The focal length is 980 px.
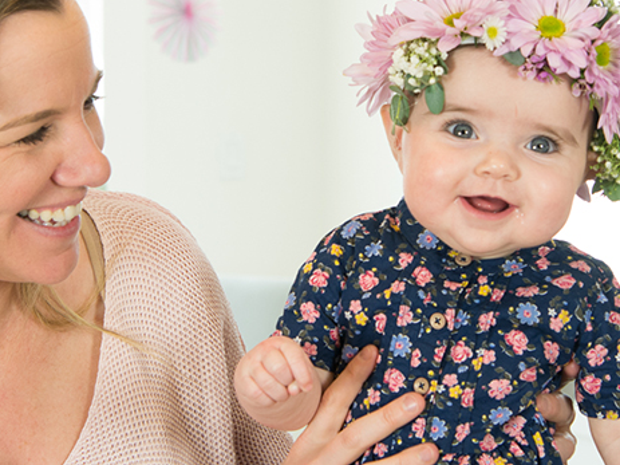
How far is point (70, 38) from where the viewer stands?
1.16m

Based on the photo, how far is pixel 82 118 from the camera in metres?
1.20

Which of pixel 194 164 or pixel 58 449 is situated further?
pixel 194 164

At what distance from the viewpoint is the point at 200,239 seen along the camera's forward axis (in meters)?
3.96

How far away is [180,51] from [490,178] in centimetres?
292

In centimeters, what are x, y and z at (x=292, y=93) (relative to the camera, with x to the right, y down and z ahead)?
(-7, -56, 395)

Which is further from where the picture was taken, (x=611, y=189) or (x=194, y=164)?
(x=194, y=164)

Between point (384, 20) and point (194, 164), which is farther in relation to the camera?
point (194, 164)

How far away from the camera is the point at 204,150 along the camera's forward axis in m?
3.89

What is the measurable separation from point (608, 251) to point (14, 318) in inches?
84.7

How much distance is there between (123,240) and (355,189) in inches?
95.0

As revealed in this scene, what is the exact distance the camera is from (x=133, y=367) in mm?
1325

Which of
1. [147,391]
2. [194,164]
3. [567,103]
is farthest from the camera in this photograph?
[194,164]

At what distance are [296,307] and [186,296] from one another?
10.0 inches

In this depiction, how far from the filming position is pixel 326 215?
400 centimetres

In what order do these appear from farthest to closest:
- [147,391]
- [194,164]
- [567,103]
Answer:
[194,164]
[147,391]
[567,103]

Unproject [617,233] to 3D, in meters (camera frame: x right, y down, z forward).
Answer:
(0.92, 0.00, 3.00)

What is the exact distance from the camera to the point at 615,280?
1.23 m

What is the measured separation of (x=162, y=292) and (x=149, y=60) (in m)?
2.59

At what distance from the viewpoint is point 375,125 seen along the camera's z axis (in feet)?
11.8

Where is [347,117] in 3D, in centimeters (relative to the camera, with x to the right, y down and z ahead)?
(14, -45, 382)

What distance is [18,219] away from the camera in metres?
1.17

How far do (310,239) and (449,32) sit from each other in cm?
294
